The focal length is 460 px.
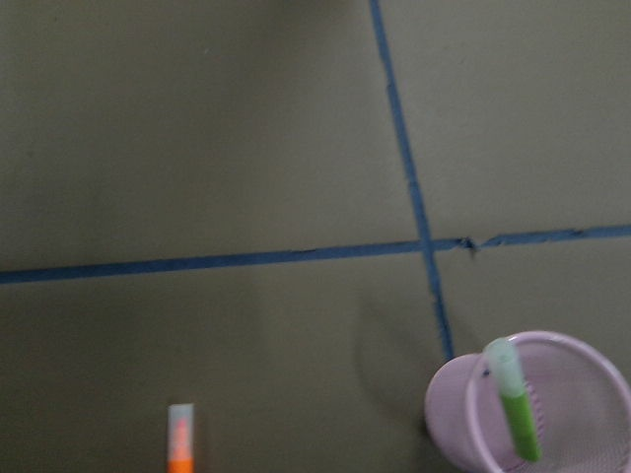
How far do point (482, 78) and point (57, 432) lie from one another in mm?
444

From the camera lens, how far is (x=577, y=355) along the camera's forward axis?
0.884ft

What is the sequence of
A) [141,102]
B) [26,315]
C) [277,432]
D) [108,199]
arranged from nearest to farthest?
[277,432]
[26,315]
[108,199]
[141,102]

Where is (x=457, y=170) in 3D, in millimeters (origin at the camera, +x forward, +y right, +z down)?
(385, 119, -57)

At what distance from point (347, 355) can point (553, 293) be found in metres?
0.166

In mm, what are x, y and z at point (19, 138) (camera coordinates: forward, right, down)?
(391, -254, -86)

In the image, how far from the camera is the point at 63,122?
396 mm

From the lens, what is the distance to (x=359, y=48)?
425 mm

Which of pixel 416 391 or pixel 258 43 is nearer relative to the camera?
pixel 416 391

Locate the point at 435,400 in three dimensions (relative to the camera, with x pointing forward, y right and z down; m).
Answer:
(0.317, 0.082, 0.112)

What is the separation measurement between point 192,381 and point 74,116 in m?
0.252

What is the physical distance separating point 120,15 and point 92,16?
27 mm

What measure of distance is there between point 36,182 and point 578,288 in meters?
0.442

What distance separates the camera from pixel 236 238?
14.31 inches

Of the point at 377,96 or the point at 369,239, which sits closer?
the point at 369,239

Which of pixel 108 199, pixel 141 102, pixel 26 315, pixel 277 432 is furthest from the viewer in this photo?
pixel 141 102

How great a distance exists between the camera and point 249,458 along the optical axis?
1.024 ft

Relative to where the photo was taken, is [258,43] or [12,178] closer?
[12,178]

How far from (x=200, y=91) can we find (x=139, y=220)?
13.0 centimetres

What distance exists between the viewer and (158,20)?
434 mm

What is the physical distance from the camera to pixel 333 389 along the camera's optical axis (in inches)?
12.88

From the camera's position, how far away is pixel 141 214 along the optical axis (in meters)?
0.369

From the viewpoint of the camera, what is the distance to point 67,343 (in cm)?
33.6
